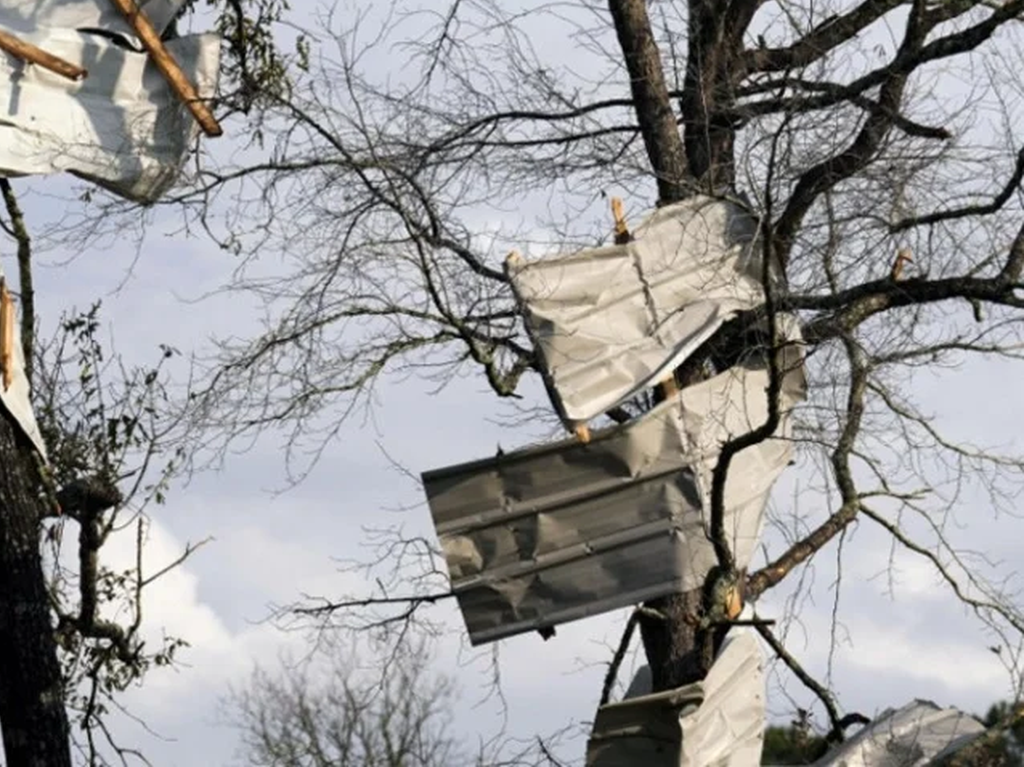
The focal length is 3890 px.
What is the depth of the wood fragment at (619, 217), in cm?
1814.1
